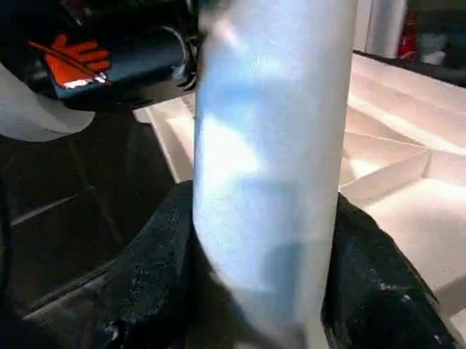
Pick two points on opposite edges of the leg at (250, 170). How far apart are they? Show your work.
True size: about 3.8 cm
Edge pixels: (194, 168), (338, 175)
Apparent size = sqrt((338 - 194)^2 + (175 - 168)^2) = 144 px
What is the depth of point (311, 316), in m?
0.076
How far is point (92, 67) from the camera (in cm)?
7.7
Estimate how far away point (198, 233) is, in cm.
7.8
